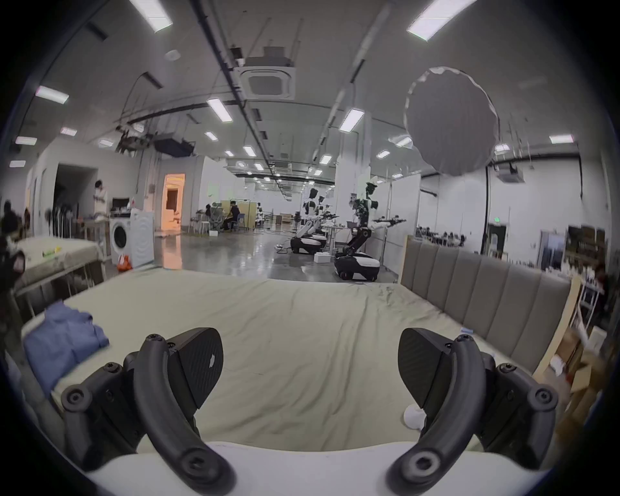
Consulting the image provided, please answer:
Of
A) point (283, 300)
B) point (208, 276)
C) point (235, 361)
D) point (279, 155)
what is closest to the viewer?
point (235, 361)

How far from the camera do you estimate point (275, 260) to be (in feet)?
11.251

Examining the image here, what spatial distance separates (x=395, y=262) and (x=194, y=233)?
6450 millimetres

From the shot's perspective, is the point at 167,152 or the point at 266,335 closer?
the point at 266,335

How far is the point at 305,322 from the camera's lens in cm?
67.8

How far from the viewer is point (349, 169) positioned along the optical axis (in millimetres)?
6092

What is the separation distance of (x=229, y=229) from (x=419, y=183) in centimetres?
651.8

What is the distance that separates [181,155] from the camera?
18.590ft

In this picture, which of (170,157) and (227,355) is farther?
(170,157)

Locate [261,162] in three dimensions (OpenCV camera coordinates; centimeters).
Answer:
(-222.4, -395.4, 766.1)

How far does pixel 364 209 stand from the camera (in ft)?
8.728

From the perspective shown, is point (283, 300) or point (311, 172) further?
point (311, 172)

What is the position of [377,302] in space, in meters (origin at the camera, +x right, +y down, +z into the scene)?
(0.348, 0.278, 0.888)

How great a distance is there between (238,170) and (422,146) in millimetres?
7964

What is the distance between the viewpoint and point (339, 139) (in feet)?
22.084

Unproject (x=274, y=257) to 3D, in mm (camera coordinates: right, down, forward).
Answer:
(-716, 176, 3650)

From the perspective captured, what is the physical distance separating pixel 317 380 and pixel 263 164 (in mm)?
8690

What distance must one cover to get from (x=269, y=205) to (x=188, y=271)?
272.88 inches

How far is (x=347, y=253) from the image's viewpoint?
282.3 cm

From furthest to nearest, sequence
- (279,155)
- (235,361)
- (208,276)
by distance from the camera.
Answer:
(279,155) > (208,276) > (235,361)

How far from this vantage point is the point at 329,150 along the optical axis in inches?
292.62

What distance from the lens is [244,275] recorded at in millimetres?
2501

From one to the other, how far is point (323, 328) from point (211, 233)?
6.062 meters
